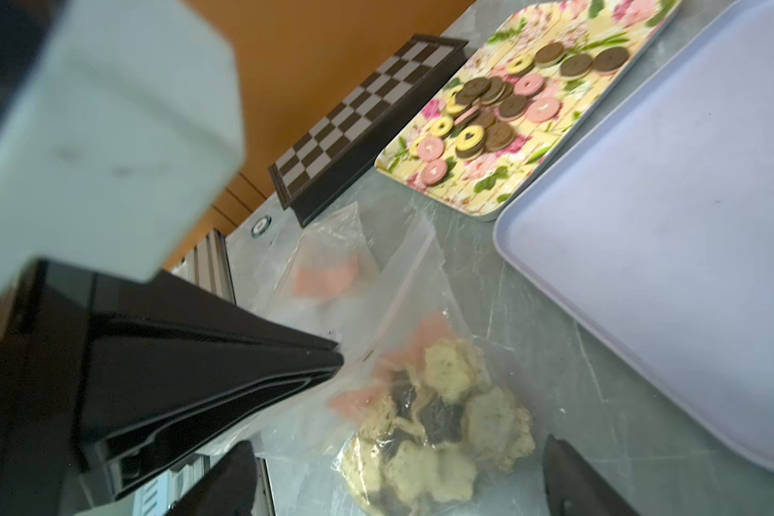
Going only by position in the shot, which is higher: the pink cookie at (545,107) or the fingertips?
the pink cookie at (545,107)
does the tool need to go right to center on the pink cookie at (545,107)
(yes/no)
yes
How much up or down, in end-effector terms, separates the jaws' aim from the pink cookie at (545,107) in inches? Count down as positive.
-2.0
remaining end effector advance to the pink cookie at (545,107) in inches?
12.9
